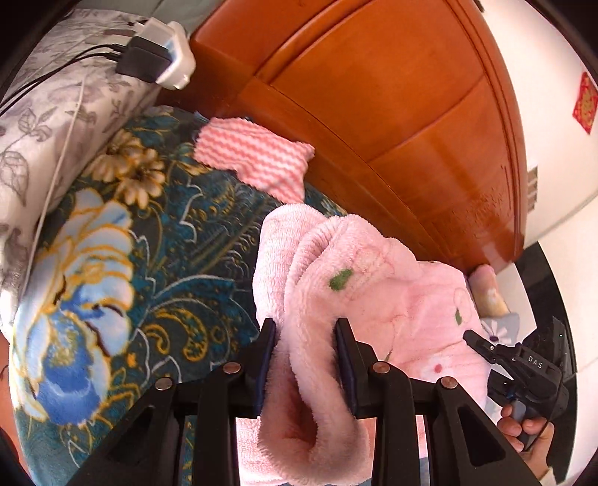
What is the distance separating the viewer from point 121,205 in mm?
171

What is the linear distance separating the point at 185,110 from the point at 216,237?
0.255 m

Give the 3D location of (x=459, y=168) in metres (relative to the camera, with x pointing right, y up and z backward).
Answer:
(0.384, 0.232, -0.431)

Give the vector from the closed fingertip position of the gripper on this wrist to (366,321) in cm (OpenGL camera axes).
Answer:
(4.2, -0.3, -1.1)

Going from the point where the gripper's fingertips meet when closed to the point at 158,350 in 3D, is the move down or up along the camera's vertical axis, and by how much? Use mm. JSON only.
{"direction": "down", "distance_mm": 40}

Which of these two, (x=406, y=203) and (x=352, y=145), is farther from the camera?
(x=406, y=203)

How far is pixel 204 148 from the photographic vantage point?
269 mm

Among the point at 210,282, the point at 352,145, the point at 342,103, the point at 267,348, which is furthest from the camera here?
the point at 352,145

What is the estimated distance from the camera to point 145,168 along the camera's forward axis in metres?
0.202

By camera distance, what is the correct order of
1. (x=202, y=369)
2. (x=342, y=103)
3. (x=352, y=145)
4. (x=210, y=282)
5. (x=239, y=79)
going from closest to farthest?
(x=202, y=369)
(x=210, y=282)
(x=239, y=79)
(x=342, y=103)
(x=352, y=145)

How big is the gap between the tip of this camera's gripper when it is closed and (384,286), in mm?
70

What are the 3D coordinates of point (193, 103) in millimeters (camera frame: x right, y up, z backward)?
(-189, 278, -297)

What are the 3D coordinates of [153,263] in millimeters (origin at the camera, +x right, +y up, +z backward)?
(-140, 0, -183)

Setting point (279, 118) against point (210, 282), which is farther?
point (279, 118)

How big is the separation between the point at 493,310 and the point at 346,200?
85.3 cm

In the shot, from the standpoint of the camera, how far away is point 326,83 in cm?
29.2

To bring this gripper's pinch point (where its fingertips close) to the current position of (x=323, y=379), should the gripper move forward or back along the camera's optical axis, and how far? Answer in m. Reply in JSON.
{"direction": "back", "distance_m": 0.042}

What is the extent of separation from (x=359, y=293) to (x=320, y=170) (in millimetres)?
391

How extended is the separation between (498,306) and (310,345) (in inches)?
43.24

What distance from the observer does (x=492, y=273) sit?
0.823 metres

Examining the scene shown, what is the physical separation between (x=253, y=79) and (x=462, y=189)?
56.5cm

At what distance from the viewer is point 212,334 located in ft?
0.673

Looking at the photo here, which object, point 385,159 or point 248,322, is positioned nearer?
point 248,322

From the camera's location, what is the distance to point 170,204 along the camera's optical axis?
21.6 cm

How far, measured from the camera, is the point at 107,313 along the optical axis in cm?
13.5

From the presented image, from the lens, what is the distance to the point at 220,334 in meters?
0.212

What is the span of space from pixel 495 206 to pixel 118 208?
918 mm
